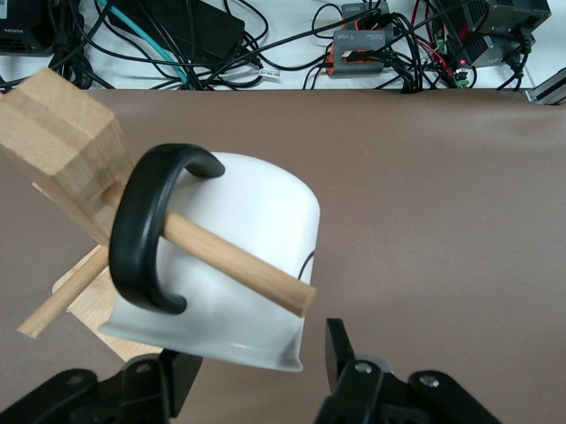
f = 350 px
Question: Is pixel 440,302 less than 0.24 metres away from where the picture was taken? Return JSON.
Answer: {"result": false}

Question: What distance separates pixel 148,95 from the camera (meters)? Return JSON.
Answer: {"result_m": 0.480}

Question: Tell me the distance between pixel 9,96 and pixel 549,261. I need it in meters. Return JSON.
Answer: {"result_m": 0.687}

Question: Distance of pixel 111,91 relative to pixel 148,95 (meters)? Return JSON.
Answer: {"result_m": 0.048}

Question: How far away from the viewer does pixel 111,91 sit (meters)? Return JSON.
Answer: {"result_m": 0.470}

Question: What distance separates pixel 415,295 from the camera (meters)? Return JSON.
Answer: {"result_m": 0.478}

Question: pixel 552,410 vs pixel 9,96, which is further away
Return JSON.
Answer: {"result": "pixel 552,410"}

